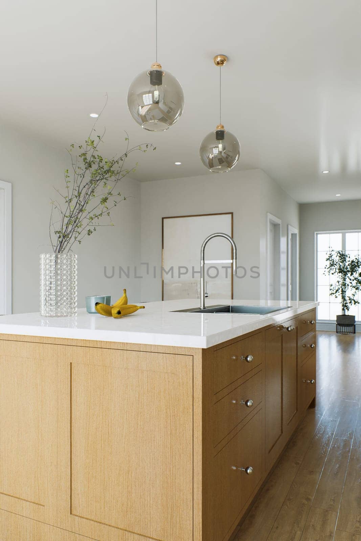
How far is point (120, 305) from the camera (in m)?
1.83
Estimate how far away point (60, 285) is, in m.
1.90
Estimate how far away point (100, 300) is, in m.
2.01
